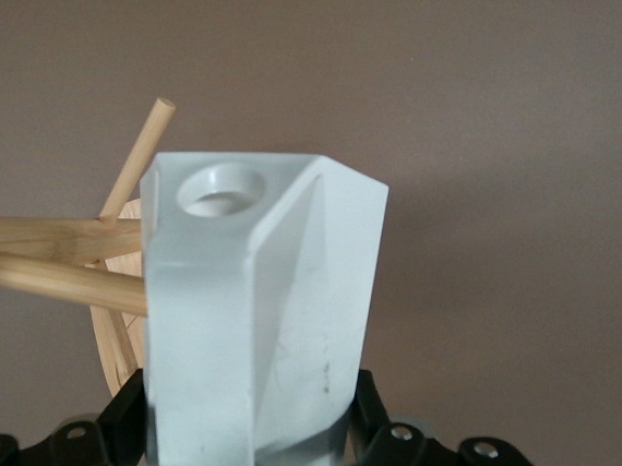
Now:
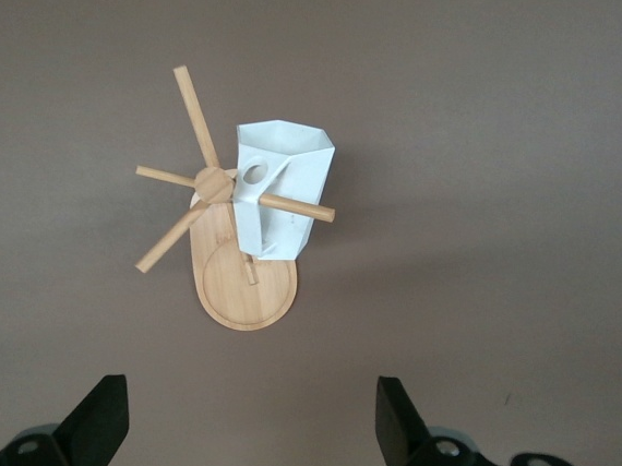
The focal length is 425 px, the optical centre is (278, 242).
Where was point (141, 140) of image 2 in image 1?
[2, 165]
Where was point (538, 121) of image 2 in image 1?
[600, 80]
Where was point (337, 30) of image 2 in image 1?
out of view
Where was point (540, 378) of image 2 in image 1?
out of view
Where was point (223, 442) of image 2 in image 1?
out of view
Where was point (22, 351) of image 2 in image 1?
out of view
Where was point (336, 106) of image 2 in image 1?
[294, 86]
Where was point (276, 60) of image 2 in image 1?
[196, 26]
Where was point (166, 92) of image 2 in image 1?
[33, 89]
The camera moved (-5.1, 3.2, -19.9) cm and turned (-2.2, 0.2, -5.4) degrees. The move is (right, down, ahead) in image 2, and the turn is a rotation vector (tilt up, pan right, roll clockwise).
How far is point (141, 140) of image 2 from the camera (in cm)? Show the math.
Match in image 1: (2, 165)
Lens distortion: small
Without the rotation = (2, 165) rotated by (2.2, -0.2, 5.4) degrees = (7, 122)
Shift in x = 7 - 141 = -134 px
Pixels from centre = 7 - 278 = -271 px
Depth = (focal length * move right - pixels from centre * move ahead) / shift = (425 * (-5.1) - (-271) * (-19.9)) / (-134) = (-2167.5 - 5392.9) / (-134) = -7560.4 / (-134) = 56.4 cm
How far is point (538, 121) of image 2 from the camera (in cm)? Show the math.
Match in image 1: (600, 80)
Lens distortion: small
Without the rotation = (600, 80) rotated by (2.2, -0.2, 5.4) degrees = (617, 93)
Shift in x = 617 - 538 = 79 px
Pixels from centre = 617 - 278 = 339 px
Depth = (focal length * move right - pixels from centre * move ahead) / shift = (425 * (-5.1) - 339 * (-19.9)) / 79 = (-2167.5 - (-6746.1)) / 79 = 4578.6 / 79 = 58.0 cm
